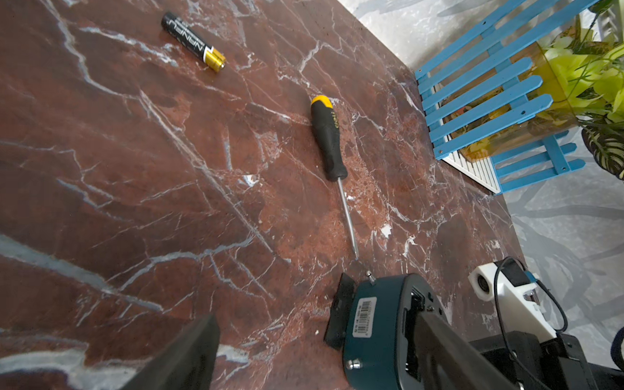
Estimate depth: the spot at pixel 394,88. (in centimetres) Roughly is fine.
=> Approx. 44 cm
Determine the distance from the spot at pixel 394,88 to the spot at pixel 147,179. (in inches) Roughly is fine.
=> Approx. 16 in
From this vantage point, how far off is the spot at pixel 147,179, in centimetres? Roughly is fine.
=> Approx. 15 cm
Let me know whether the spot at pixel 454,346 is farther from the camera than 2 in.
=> Yep
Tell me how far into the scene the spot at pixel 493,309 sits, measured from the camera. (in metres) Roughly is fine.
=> Approx. 0.40 m
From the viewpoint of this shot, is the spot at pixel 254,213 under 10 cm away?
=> Nope
